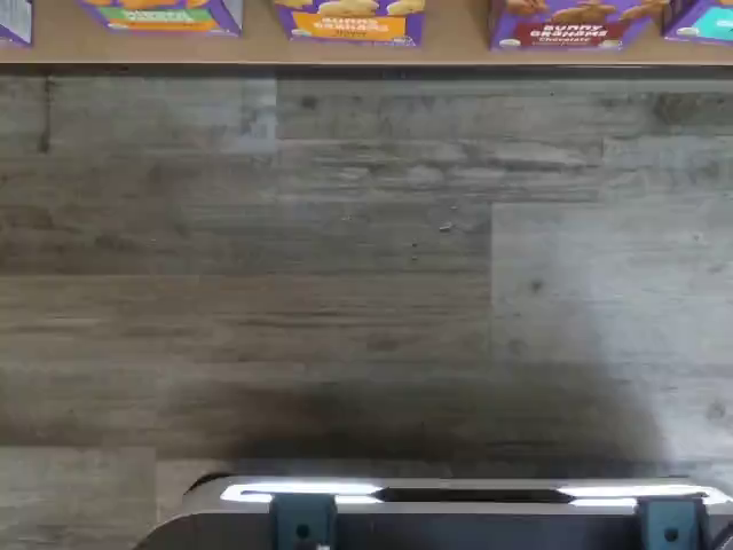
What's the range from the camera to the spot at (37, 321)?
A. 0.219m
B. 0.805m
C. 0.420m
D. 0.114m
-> B
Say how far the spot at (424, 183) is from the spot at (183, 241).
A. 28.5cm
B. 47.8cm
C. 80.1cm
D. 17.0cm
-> A
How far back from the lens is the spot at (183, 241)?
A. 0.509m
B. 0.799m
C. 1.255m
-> B
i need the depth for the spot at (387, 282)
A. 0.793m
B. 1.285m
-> A
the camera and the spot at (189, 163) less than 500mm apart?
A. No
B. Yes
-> A
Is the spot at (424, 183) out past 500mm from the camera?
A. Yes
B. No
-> A
